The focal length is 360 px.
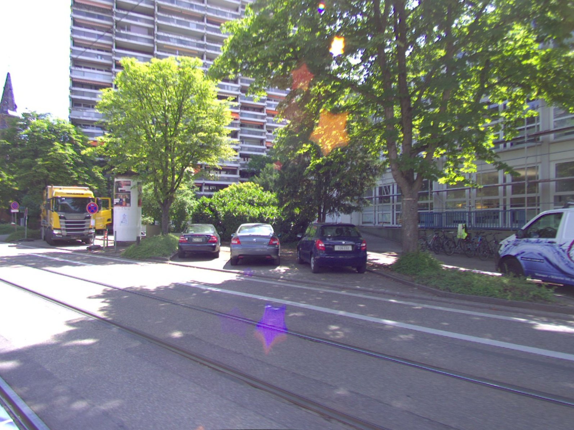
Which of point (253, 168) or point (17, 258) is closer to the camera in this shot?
point (17, 258)

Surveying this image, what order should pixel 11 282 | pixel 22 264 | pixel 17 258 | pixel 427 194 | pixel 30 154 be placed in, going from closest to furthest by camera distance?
pixel 11 282 → pixel 22 264 → pixel 17 258 → pixel 427 194 → pixel 30 154

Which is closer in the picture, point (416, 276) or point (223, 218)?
point (416, 276)

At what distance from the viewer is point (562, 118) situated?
16174 mm

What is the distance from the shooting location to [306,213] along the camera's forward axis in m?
17.8

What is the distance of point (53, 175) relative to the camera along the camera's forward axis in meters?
27.8

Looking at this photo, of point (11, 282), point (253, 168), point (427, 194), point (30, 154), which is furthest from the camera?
point (253, 168)

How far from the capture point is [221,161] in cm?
2081

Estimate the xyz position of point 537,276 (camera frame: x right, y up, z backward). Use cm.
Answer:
(585, -141, -889)

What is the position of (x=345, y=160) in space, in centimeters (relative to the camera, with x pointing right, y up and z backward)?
(238, 215, -1481)

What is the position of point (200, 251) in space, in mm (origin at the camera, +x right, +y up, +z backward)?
(-3470, -1391, -14064)

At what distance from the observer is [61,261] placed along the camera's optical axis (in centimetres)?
1414

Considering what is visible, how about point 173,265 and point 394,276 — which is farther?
point 173,265

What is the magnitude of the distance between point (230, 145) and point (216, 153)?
100 cm

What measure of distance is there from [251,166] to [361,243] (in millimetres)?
42214

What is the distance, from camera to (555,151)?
16287 millimetres

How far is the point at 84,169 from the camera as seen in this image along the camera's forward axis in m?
31.3

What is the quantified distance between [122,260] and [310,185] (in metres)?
9.13

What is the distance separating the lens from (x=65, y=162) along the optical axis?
96.0 feet

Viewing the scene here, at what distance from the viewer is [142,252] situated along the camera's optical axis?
14705 mm

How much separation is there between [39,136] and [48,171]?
9.33ft

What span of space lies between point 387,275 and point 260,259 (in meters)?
4.03

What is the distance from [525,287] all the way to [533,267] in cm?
196
